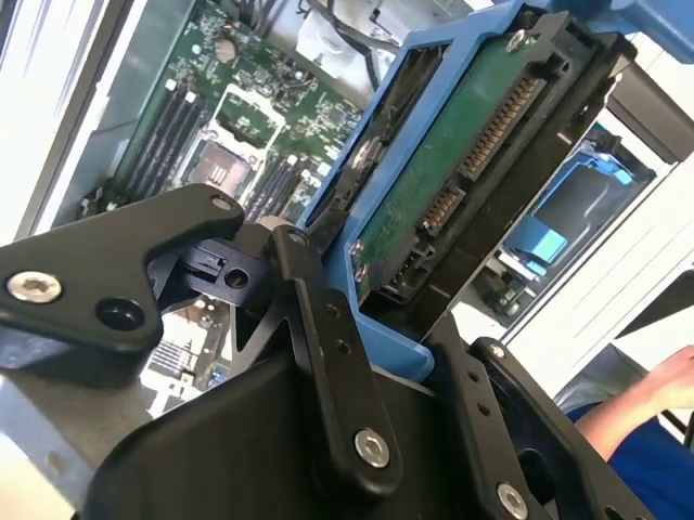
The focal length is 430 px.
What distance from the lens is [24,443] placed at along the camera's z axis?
6.2 centimetres

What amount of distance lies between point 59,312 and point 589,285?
2.222ft

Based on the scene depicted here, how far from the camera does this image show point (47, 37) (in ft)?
1.41

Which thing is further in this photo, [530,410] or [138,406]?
[530,410]

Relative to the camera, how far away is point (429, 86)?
135 mm

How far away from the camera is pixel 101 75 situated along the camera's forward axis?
11.55 inches

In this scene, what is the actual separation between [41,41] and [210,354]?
36.3 centimetres

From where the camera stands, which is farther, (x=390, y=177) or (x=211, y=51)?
(x=211, y=51)

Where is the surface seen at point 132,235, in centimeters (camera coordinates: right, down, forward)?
(-4.2, -0.4, 8.4)

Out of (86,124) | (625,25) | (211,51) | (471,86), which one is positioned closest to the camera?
(625,25)

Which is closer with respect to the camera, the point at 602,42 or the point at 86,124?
the point at 602,42

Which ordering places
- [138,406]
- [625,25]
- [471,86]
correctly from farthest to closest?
[471,86] > [625,25] > [138,406]

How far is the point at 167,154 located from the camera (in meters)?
0.46

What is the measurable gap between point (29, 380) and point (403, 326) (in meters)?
0.08

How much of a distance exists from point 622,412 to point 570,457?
37.17 inches

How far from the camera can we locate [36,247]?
7.0 cm

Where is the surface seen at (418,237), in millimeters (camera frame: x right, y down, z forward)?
(19, -5, 112)

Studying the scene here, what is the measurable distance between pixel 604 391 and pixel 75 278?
127.9 cm

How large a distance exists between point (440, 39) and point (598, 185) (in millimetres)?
331

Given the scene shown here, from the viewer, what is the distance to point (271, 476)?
63mm

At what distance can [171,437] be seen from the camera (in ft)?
0.20

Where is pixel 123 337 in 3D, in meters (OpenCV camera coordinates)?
(-0.033, 0.012, 0.064)

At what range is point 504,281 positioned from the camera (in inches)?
17.29
